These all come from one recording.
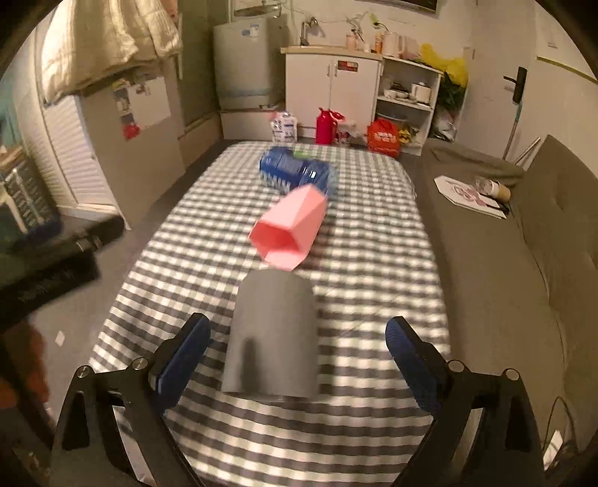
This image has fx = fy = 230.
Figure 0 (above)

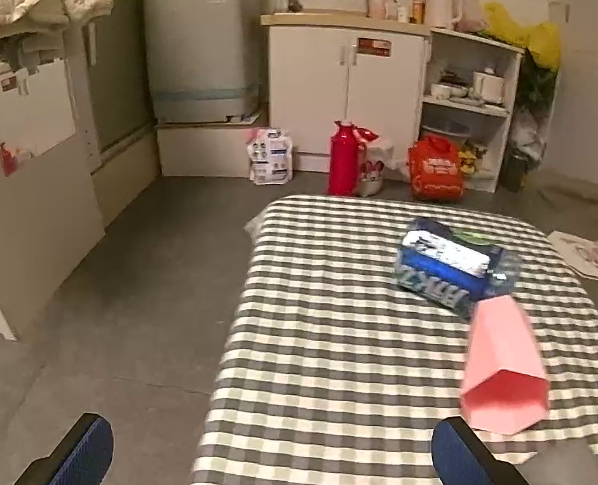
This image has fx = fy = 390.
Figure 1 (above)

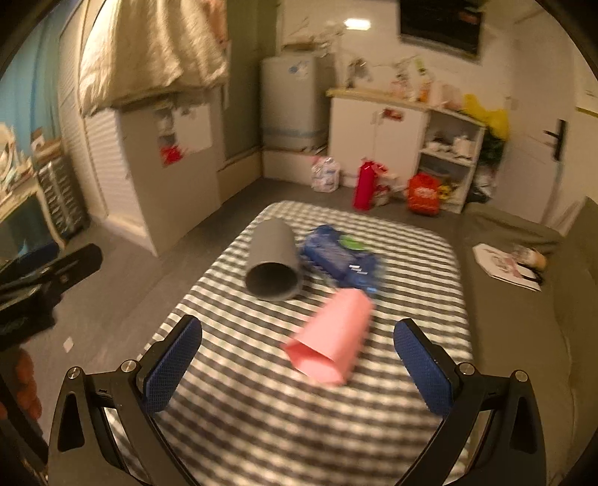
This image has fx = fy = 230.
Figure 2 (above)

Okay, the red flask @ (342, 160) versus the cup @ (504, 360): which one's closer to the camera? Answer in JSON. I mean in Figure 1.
{"answer": "cup"}
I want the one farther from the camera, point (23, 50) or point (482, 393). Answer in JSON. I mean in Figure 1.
{"answer": "point (23, 50)"}
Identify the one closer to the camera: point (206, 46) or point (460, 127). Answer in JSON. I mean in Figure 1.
{"answer": "point (206, 46)"}
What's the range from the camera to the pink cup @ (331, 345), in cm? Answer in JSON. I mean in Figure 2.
{"answer_cm": 18.5}
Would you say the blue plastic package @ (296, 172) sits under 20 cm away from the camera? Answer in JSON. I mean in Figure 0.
{"answer": false}
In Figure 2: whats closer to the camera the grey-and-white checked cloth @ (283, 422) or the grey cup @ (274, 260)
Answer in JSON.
{"answer": "grey-and-white checked cloth"}
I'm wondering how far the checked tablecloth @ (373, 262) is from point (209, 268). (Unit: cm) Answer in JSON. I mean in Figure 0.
{"answer_cm": 19.9}
